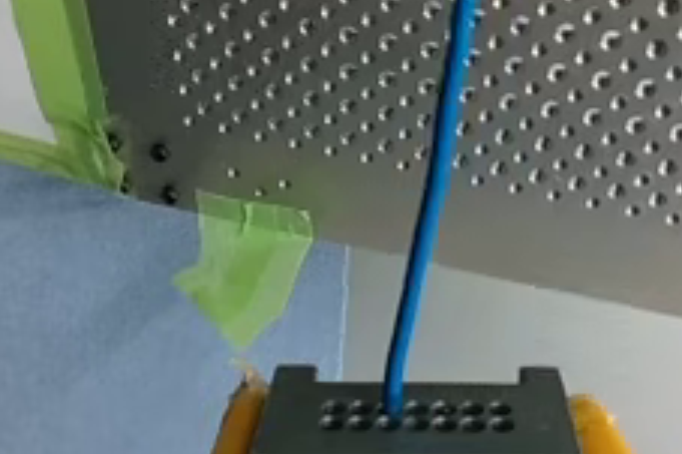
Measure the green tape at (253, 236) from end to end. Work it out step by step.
True size ≈ 8.1 cm
Endpoints: (224, 334), (258, 203)
Size in pixels = √((258 - 224)² + (334 - 203)²) = 135 px
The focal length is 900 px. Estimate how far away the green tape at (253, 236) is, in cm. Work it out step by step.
Distance from the camera = focal length × true size / size in pixels = 900 × 8.1 / 135 = 54.0 cm
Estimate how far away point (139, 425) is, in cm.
71.6
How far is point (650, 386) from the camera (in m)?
0.732
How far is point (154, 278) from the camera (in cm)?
64.8
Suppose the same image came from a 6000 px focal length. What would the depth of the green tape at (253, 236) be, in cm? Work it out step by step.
Distance from the camera = focal length × true size / size in pixels = 6000 × 8.1 / 135 = 360.0 cm
